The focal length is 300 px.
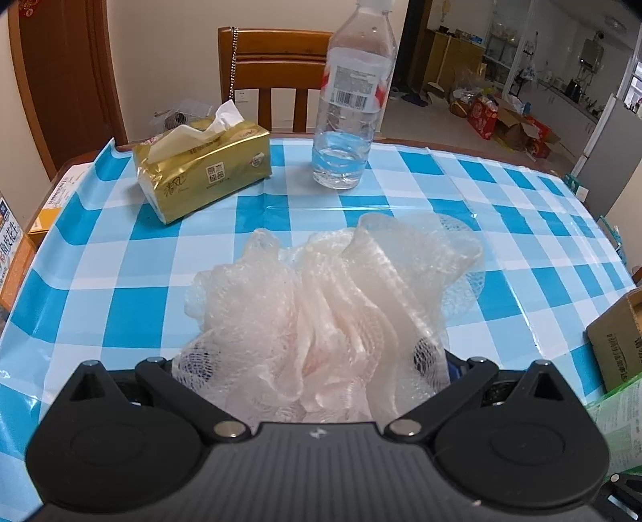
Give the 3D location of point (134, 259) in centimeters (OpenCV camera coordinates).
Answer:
(-16.8, -0.9, 23.8)

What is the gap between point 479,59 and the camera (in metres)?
2.516

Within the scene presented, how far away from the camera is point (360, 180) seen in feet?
1.124

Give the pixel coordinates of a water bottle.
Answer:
(353, 100)

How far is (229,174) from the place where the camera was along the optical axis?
0.921ft

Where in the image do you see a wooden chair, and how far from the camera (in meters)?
[277,76], 0.565 meters

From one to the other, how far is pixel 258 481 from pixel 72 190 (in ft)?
1.191

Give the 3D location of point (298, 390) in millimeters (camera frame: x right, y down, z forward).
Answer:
(-8, 52, 122)

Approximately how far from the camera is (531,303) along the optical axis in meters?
0.258

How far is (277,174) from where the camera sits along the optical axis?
33.2cm

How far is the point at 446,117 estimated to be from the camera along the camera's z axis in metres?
2.565

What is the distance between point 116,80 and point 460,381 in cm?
211.9

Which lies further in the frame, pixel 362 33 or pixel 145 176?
pixel 145 176

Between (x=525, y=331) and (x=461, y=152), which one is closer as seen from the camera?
(x=525, y=331)

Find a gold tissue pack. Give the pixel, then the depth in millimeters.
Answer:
(204, 169), 258 millimeters

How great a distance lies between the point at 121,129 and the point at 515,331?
2.146m

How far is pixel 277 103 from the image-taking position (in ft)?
5.483

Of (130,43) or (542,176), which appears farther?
(130,43)

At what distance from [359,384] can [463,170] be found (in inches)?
15.68

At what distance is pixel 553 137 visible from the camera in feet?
7.843

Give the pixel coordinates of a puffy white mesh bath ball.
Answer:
[321,304]
